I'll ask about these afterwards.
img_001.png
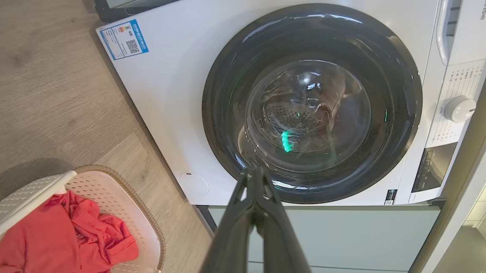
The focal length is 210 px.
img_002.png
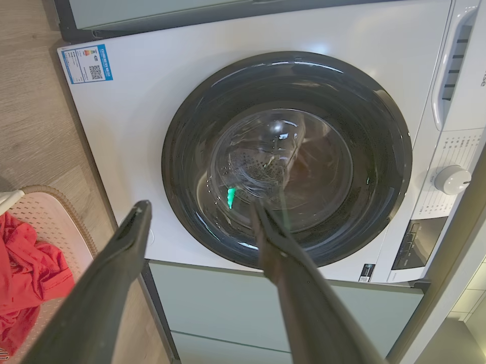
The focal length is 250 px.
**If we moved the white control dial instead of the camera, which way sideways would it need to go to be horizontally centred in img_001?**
left

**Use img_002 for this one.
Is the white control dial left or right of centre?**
right

